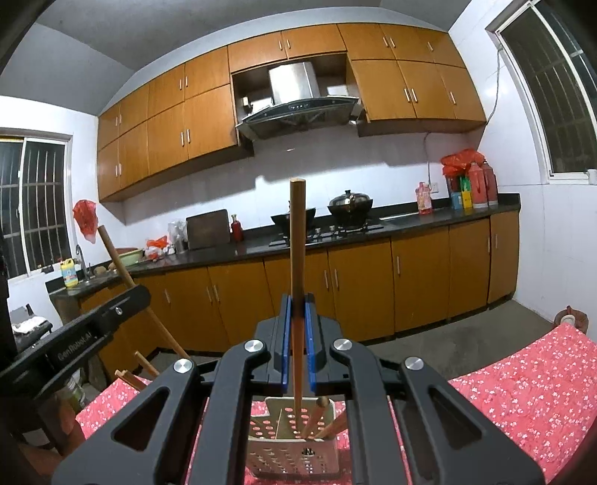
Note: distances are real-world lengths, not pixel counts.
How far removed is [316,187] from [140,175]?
4.982ft

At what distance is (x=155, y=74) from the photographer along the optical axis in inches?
55.83

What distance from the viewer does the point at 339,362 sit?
74 millimetres

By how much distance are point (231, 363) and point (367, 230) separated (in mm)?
1372

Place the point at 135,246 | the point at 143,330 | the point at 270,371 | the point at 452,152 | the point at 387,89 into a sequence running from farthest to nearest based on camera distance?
1. the point at 135,246
2. the point at 452,152
3. the point at 143,330
4. the point at 387,89
5. the point at 270,371

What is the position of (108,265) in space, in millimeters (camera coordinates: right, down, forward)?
(-1862, 232, 1688)

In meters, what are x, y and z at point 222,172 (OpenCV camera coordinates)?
(-0.666, -0.614, 1.879)

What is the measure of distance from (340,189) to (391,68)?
3.602 ft

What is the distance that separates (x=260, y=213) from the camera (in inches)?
74.57

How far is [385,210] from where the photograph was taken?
70.14 inches

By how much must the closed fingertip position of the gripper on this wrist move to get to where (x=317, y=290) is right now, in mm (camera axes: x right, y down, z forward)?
(113, 251, 1226)

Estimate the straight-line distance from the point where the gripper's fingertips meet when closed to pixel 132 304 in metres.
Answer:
0.122

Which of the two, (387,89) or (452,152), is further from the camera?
(452,152)

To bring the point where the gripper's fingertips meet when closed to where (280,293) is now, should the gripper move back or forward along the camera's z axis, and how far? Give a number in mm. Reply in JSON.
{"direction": "forward", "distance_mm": 1249}

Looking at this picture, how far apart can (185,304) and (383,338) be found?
1.403 meters

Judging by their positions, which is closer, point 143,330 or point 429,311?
point 429,311

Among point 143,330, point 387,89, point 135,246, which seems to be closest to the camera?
point 387,89

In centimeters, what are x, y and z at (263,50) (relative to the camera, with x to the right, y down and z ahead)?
(-27.2, -148.5, 131.4)

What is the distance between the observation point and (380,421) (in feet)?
0.148

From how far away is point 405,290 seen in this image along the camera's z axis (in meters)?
1.311

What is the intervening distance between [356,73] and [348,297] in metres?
1.556

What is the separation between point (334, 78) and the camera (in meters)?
1.649

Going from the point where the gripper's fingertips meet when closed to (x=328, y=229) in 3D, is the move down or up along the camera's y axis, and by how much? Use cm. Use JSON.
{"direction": "up", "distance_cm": 11.9}

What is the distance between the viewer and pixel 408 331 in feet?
4.531

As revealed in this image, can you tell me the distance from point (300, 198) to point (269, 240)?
155.3 cm

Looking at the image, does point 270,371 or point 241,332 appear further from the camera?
point 241,332

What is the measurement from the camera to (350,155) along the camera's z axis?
5.766ft
